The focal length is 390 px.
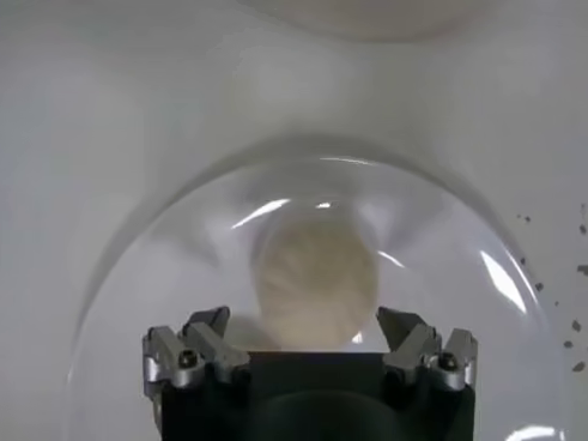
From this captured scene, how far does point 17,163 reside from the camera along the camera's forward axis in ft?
0.86

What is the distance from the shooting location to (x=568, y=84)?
295 millimetres

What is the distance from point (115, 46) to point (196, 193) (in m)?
0.13

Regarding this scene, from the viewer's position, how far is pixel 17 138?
10.37 inches

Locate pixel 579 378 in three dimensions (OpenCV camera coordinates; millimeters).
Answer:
(203, 112, 281)

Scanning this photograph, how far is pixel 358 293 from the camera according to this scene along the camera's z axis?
264 mm

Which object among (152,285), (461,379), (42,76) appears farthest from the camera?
(42,76)

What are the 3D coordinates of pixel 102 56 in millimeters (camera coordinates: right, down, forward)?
(-135, -115, 272)

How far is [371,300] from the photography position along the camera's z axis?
0.870 ft

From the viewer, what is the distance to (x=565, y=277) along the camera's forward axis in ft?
0.94

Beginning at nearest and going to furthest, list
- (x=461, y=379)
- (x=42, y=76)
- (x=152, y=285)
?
(x=461, y=379), (x=152, y=285), (x=42, y=76)

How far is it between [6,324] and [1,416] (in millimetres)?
59

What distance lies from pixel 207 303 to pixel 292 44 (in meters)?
0.19

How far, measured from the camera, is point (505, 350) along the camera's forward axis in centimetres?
27.1

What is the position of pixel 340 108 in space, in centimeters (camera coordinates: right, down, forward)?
(3.3, -8.0, 28.0)

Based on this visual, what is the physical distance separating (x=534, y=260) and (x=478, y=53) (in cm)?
15.7

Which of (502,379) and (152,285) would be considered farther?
(502,379)

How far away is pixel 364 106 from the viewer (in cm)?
28.1

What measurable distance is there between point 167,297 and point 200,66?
0.16 metres

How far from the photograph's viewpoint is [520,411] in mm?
268

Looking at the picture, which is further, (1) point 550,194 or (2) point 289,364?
(1) point 550,194

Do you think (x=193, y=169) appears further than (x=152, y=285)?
Yes

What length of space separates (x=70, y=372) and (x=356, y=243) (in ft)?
0.65
